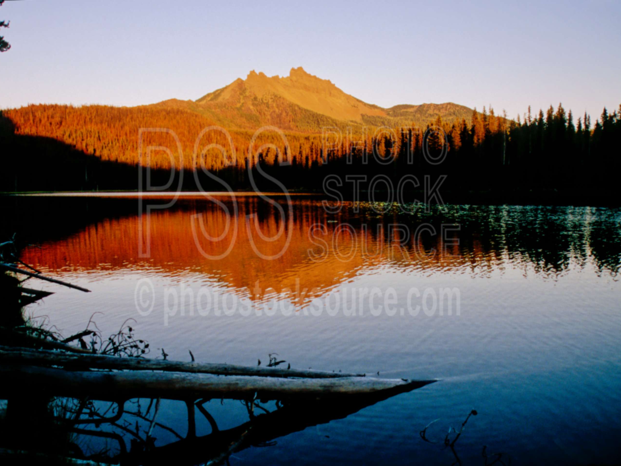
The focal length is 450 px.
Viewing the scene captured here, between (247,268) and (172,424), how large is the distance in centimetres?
1658

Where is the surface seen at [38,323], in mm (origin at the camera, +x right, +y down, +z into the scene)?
(-8751, 2920, 14138)

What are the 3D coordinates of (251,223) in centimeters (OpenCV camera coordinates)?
(-638, -97, 4798)

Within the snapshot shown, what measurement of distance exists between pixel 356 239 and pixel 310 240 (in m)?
3.67

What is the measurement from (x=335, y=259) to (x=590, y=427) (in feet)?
63.3

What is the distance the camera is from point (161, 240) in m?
34.9

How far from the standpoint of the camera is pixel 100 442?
714 cm

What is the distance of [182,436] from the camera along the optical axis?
7469 millimetres

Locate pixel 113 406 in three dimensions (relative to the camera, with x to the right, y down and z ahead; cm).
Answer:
(-367, 322, 823)

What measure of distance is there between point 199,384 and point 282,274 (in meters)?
17.0

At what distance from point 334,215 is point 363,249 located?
26965mm

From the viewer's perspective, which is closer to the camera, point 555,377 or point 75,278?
point 555,377

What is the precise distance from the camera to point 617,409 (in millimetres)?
8684

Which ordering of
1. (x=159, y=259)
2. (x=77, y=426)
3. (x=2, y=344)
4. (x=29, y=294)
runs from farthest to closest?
(x=159, y=259)
(x=29, y=294)
(x=77, y=426)
(x=2, y=344)

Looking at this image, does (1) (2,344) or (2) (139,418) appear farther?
(2) (139,418)

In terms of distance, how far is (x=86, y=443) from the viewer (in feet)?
23.2

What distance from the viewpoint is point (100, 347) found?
30.1 ft

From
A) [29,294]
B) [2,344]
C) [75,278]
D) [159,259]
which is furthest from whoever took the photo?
[159,259]

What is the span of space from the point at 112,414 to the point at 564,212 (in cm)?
5945

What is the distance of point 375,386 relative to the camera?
8.22 meters

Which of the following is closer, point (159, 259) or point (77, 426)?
point (77, 426)

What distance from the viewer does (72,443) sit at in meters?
6.08

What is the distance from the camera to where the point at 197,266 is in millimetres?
25010
